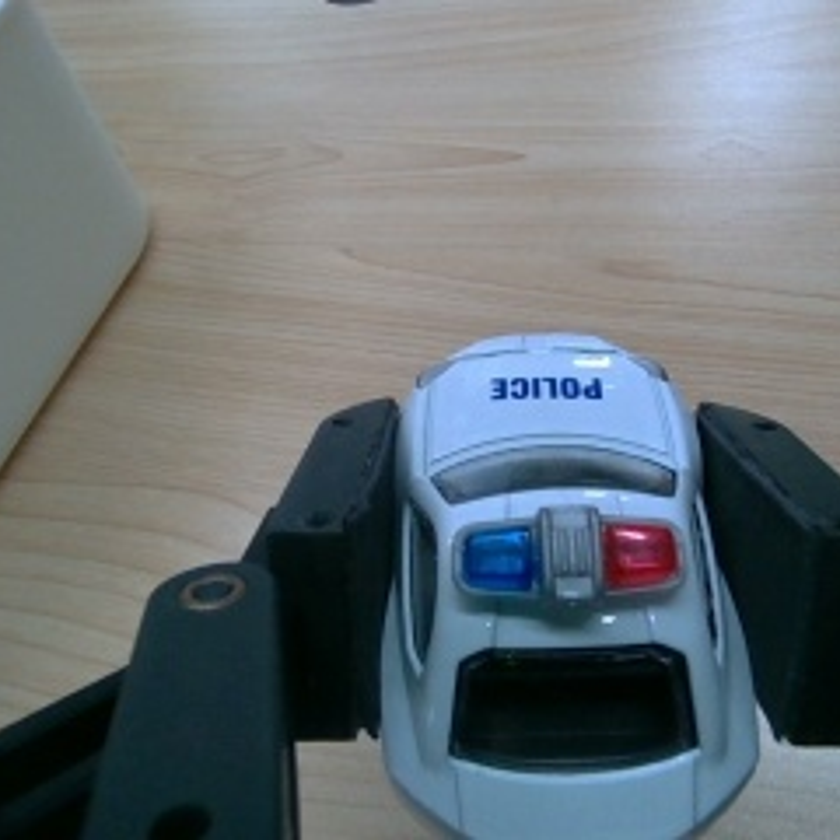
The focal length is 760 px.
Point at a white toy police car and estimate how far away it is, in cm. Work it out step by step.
Position in the image: (568, 701)
Endpoints: (397, 586), (722, 586)
Apparent size = 722 − 397 = 325 px
Physical size ≈ 3.6 cm
Distance from the camera = focal length × physical size / apparent size = 760 × 3.6 / 325 = 8.4 cm
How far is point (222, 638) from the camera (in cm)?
6.2
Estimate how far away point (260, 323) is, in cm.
25.2
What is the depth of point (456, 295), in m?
0.247
